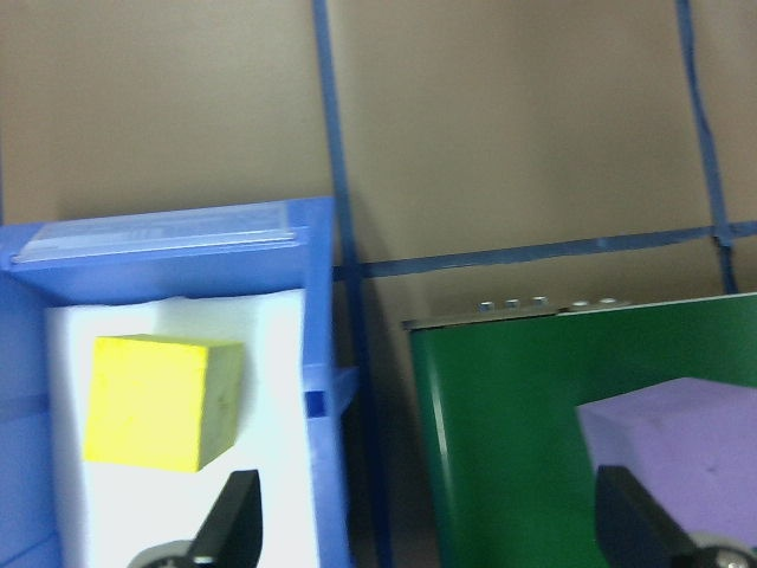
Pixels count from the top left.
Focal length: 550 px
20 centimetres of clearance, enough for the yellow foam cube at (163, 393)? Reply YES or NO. YES
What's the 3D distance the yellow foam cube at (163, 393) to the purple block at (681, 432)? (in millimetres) About 238 millimetres, straight-line.
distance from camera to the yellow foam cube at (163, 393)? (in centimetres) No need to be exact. It's roughly 27 centimetres from the lens.
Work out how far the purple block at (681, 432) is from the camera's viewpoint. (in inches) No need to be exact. Depth: 9 inches.
